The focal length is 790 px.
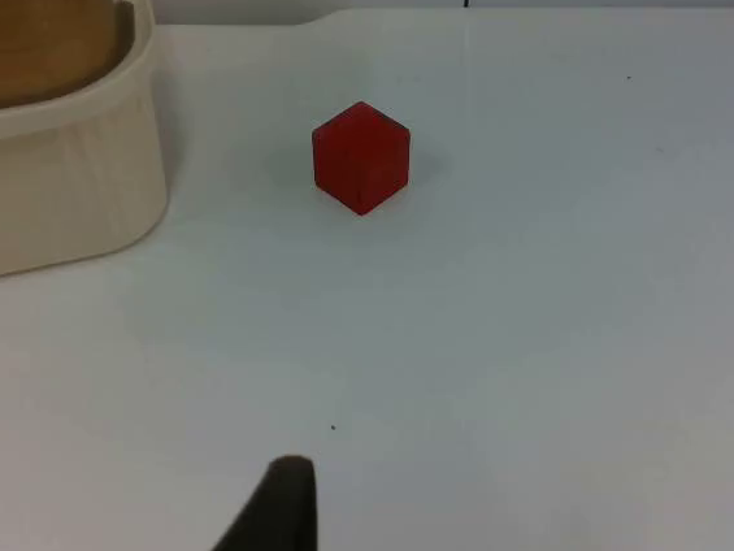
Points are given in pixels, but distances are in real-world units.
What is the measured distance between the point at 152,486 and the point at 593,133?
41.8 cm

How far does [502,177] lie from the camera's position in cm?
58.1

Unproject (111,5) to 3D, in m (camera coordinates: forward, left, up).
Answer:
(0.462, 0.147, 0.155)

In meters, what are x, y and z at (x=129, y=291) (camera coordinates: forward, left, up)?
(0.495, 0.149, -0.010)

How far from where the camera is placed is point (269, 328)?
1.559ft

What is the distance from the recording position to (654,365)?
458mm

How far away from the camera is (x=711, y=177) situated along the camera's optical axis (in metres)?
0.58

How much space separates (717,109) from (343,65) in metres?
0.30

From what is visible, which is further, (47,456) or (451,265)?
(451,265)

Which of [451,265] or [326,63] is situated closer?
[451,265]

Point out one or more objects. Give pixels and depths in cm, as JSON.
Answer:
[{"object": "red block", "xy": [361, 157], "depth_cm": 52.7}]

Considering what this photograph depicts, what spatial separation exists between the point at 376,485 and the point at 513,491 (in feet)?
0.23

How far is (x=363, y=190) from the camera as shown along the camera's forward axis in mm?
539

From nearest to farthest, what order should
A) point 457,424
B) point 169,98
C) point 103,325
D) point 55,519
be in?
point 55,519, point 457,424, point 103,325, point 169,98

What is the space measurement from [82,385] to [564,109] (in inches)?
16.52

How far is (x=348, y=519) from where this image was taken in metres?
0.39

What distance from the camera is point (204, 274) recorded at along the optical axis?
506 millimetres

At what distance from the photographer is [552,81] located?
2.187 feet
